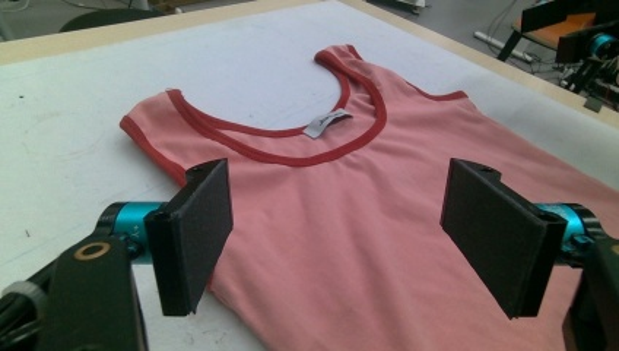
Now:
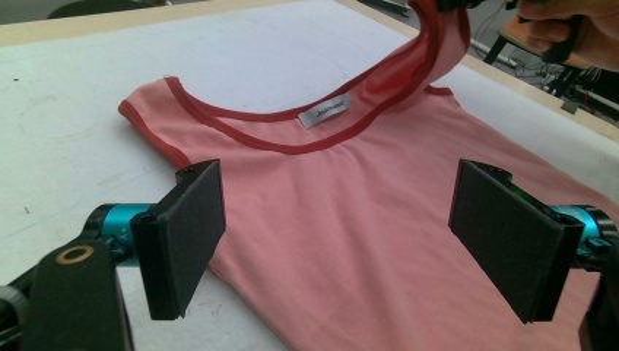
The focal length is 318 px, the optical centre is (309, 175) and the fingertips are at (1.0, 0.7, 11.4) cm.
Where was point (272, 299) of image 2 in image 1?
[278, 326]
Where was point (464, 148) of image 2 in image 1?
[483, 154]
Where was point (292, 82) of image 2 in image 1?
[299, 90]
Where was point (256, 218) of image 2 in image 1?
[261, 238]
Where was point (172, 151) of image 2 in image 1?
[174, 167]
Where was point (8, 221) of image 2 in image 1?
[7, 246]
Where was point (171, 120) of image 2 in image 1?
[174, 135]
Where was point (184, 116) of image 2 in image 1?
[186, 130]
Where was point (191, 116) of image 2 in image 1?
[194, 129]
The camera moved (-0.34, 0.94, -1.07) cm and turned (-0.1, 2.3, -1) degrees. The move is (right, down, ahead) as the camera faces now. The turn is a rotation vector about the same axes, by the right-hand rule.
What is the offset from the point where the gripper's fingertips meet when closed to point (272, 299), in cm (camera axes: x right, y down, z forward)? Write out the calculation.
In image 1: (278, 326)
Lens distortion: small
Corrected for the turn = (278, 326) rotated by (0.1, -2.3, 1) degrees = (262, 325)
Shift in y = 325 − 299 = 26 px
Pixels from centre = 325 − 175 = 150 px
Depth = (focal length × move down − pixels from centre × move ahead) ÷ shift = (318 × 0.94 − 150 × (-1.07)) ÷ 26 = (298.92 − (-160.5)) ÷ 26 = 459.42 ÷ 26 = 17.7 cm
Right of the camera = (x − centre x) × depth ÷ focal length = (272 − 309) × 17.7 ÷ 318 = -2.1 cm
Down from the camera = (y − centre y) × depth ÷ focal length = (299 − 175) × 17.7 ÷ 318 = 6.9 cm
From the fingertips = (right, down, depth) − fingertips = (-2.1, 6.9, 17.7) − (1.0, 0.7, 11.4) = (-3.1, 6.2, 6.3) cm
Between the fingers? no
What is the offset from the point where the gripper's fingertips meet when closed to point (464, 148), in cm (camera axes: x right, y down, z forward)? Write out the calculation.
In image 1: (483, 154)
Lens distortion: small
Corrected for the turn = (483, 154) rotated by (0.1, -2.3, 1) degrees = (467, 157)
Shift in y = 157 − 148 = 9 px, too small to triangulate
Depth ≈ 31.9 cm
Right of the camera ≈ 15.7 cm
Down from the camera ≈ -2.7 cm
From the fingertips = (right, down, depth) − fingertips = (15.7, -2.7, 31.9) − (1.0, 0.7, 11.4) = (14.7, -3.4, 20.5) cm
Between the fingers? no
